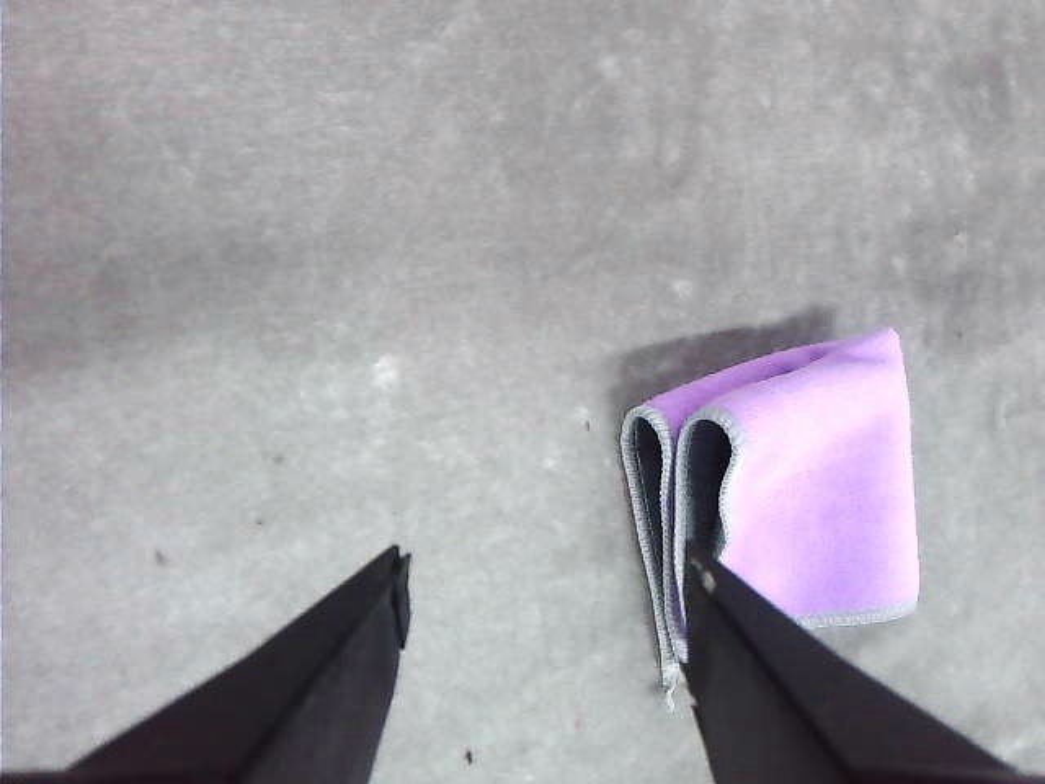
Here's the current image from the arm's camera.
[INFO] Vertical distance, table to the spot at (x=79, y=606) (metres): 0.000
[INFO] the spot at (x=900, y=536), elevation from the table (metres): 0.023
